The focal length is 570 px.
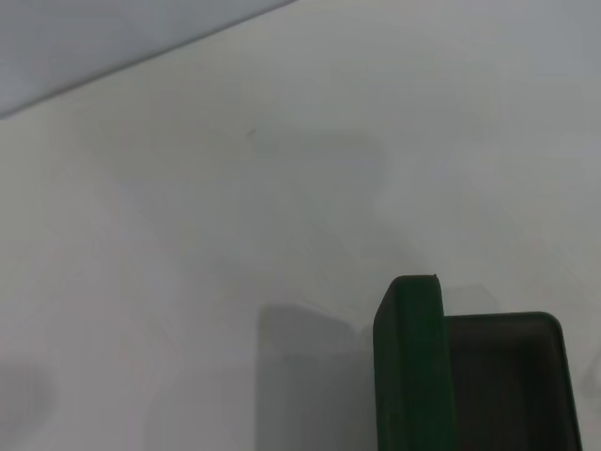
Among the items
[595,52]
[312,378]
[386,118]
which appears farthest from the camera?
[595,52]

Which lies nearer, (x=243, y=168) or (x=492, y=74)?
(x=243, y=168)

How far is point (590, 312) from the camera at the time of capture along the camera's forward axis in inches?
12.99

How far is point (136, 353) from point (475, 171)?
22.6cm

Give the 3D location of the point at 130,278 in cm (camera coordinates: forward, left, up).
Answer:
(27.6, 7.8, -2.4)

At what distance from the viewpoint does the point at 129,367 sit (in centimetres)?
25.8

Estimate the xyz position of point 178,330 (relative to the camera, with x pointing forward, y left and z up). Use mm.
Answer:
(271, 54, -48)

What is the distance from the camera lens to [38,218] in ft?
0.911

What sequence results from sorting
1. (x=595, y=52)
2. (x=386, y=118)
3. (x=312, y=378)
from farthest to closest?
(x=595, y=52)
(x=386, y=118)
(x=312, y=378)

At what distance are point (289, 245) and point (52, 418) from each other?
0.136m

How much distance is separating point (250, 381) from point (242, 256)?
0.063 meters

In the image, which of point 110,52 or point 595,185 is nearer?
point 110,52

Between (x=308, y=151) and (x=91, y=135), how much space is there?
0.389ft

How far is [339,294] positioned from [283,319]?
0.034 meters

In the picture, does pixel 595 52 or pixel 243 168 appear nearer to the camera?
pixel 243 168

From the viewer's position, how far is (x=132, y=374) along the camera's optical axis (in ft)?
0.845

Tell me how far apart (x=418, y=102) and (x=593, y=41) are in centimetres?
17.1

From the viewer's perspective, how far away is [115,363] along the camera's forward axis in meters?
0.258

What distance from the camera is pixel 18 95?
294 mm

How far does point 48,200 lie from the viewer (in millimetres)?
283

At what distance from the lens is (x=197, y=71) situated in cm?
33.6

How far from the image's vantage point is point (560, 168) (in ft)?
1.224

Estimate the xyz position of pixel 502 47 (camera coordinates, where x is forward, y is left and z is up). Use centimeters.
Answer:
(40.9, -14.8, 12.8)
